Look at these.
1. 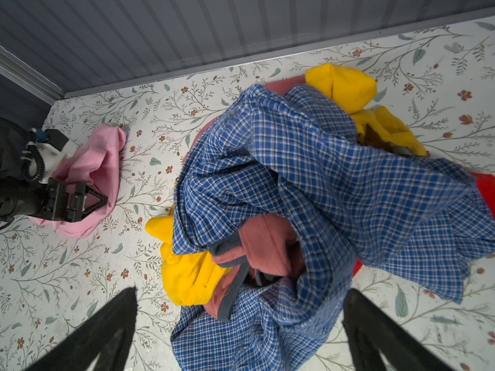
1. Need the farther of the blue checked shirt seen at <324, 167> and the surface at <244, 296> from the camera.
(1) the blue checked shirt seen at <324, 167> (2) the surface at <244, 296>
2
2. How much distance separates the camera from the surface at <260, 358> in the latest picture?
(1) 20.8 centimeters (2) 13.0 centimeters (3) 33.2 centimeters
1
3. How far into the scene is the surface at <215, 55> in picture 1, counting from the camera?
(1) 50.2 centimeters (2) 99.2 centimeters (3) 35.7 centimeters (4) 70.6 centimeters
1
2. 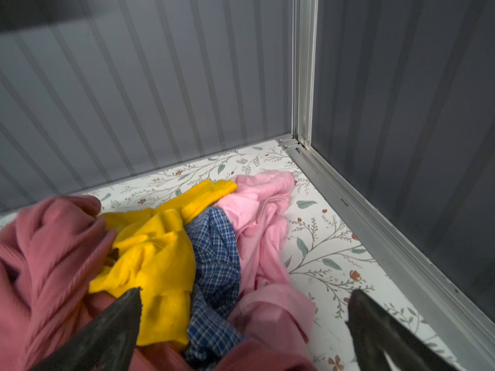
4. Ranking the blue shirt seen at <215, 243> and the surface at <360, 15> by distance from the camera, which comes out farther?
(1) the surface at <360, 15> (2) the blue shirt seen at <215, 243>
1
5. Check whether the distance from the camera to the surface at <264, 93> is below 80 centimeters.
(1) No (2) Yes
2
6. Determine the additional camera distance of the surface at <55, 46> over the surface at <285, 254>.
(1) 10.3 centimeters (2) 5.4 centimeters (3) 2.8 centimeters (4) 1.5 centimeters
2
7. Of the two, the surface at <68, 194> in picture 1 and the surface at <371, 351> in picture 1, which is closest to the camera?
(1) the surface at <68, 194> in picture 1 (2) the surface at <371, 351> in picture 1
2
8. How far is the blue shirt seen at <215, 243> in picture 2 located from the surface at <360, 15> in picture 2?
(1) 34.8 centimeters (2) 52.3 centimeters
1
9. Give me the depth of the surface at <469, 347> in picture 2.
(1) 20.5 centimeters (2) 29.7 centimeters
1
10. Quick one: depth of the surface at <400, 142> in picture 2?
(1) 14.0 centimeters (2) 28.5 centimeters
2
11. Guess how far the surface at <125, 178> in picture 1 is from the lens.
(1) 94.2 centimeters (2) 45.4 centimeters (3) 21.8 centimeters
2
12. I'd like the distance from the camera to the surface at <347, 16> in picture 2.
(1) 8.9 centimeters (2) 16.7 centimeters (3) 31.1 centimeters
3
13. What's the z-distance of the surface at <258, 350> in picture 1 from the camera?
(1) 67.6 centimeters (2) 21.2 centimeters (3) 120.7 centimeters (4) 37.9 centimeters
2
